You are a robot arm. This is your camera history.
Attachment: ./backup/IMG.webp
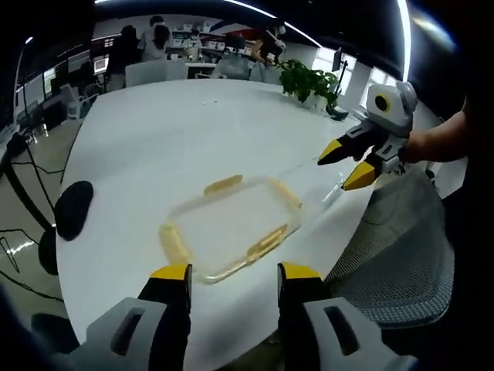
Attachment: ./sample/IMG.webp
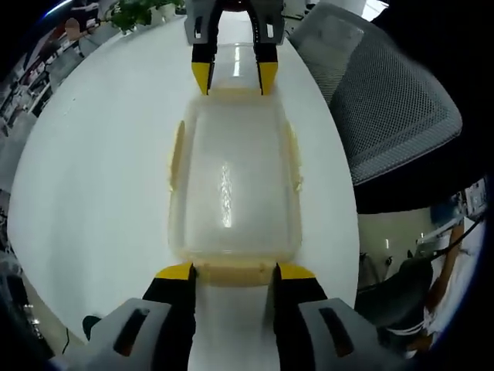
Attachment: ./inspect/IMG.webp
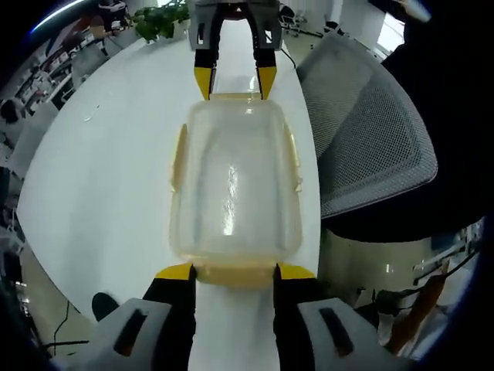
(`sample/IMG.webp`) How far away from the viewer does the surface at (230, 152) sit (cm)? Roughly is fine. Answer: 14 centimeters.
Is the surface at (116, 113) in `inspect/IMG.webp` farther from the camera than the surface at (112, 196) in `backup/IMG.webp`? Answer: Yes.
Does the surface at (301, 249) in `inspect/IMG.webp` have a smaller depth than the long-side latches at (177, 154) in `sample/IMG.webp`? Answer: No.
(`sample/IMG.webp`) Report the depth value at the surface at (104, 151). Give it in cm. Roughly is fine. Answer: 17 centimeters.
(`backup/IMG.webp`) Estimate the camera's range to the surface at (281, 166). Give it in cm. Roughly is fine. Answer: 32 centimeters.
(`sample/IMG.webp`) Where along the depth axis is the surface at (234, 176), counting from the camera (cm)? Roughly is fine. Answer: 14 centimeters.
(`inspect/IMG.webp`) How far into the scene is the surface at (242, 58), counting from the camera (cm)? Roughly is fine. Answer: 38 centimeters.
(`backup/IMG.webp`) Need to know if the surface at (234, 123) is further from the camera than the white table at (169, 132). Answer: Yes.
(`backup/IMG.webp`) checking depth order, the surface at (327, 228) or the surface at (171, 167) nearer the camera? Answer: The surface at (327, 228).
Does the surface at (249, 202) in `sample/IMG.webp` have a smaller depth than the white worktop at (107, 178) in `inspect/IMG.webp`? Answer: Yes.
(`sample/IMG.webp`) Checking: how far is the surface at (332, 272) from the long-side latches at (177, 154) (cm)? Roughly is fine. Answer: 18 centimeters.
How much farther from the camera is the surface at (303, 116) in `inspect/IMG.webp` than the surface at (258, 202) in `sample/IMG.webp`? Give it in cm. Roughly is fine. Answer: 14 centimeters.
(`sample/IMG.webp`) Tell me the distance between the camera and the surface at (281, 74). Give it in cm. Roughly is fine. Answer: 20 centimeters.
